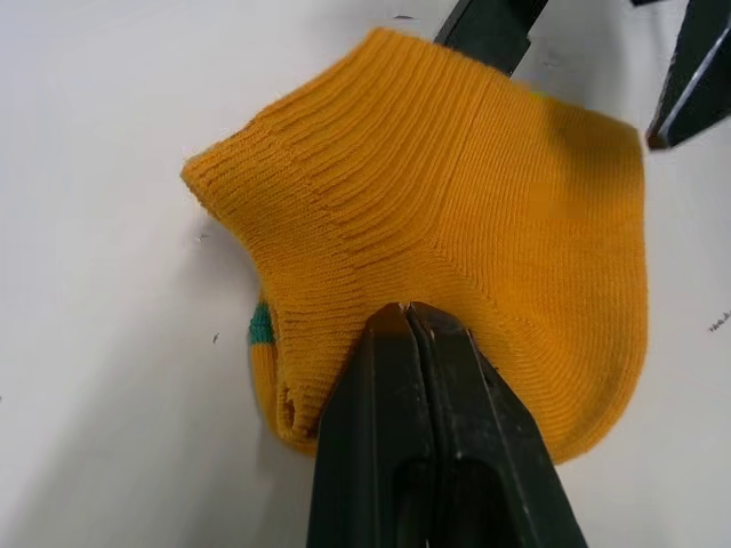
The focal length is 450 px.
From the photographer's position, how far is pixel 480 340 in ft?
0.316

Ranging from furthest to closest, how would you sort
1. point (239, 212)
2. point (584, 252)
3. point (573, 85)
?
point (573, 85), point (584, 252), point (239, 212)

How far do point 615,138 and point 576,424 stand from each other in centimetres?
7.9

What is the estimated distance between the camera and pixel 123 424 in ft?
0.309

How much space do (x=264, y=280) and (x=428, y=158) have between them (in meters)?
0.049

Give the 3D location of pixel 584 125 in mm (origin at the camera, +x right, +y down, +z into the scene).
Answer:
(61, -41, 126)

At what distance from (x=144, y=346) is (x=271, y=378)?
0.031 m

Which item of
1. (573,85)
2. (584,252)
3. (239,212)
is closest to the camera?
(239,212)

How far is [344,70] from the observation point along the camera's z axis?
101mm

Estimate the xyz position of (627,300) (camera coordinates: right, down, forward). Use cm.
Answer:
(6.0, 0.7, 10.4)

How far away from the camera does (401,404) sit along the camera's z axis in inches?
2.46

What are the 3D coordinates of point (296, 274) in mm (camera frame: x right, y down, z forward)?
(-14, 0, 91)

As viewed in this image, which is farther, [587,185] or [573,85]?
[573,85]

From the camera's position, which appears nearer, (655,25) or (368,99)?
(368,99)

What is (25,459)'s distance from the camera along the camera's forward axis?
0.089 m

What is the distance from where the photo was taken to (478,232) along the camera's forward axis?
0.107 meters

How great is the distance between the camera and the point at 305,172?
0.090 metres

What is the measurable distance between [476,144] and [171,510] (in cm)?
10.7

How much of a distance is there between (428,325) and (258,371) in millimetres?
40

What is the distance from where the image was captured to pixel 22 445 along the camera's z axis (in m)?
0.091

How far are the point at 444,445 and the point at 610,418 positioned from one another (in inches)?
2.26

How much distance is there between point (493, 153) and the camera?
11.6 centimetres

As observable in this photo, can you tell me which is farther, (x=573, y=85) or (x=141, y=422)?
(x=573, y=85)
